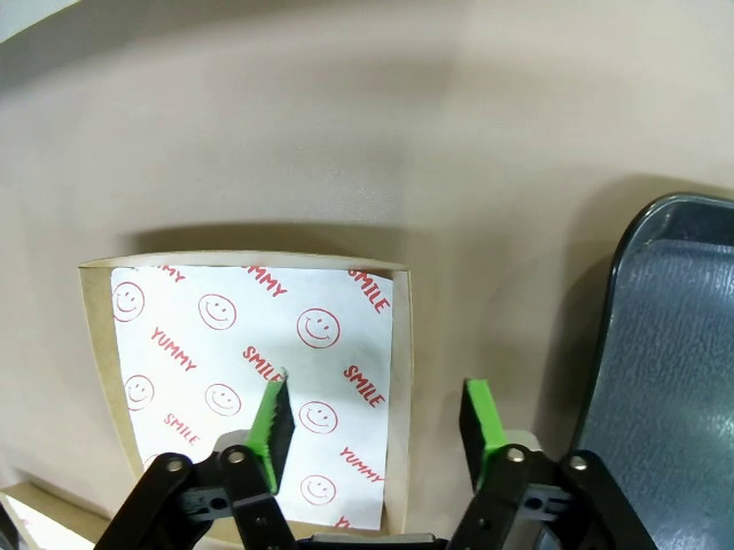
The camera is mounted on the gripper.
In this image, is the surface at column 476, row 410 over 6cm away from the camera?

yes

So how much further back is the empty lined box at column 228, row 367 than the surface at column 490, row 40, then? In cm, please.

4.8cm

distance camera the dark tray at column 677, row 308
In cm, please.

14.3cm

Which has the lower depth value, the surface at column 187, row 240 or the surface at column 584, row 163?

the surface at column 584, row 163

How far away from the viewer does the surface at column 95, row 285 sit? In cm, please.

15.6cm

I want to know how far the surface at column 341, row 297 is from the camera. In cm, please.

16.3cm

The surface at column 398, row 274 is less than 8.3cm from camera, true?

no

